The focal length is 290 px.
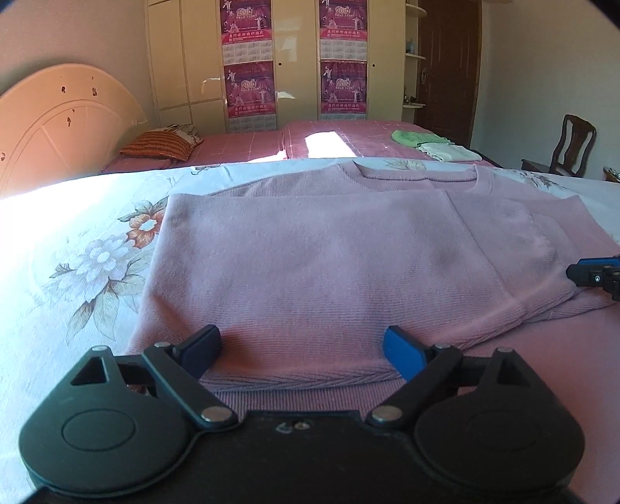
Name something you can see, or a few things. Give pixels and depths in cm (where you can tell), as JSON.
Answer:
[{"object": "wooden chair", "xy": [569, 148]}, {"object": "cream headboard", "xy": [58, 116]}, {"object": "floral bedsheet", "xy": [77, 248], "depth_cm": 21.6}, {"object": "pink knit sweater", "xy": [310, 263], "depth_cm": 18.7}]

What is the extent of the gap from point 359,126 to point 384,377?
1688 mm

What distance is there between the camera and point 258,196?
258 millimetres

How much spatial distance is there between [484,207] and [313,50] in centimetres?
218.6

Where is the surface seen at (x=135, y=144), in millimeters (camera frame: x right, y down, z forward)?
(-906, -646, 1270)

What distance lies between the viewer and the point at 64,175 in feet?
2.84

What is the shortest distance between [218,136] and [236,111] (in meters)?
0.50

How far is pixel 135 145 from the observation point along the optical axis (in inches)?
49.96

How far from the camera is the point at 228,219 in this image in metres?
0.23

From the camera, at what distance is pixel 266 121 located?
208.7 centimetres

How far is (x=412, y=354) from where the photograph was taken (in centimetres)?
10.5

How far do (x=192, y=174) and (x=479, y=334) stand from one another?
0.33 m

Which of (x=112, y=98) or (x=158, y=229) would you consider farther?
(x=112, y=98)

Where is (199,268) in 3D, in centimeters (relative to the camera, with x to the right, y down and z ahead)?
(-7.1, 0.2, 18.7)

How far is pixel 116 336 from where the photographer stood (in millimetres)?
147

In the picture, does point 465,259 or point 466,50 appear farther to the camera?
point 466,50

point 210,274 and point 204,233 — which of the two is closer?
point 210,274

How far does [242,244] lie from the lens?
20.5cm
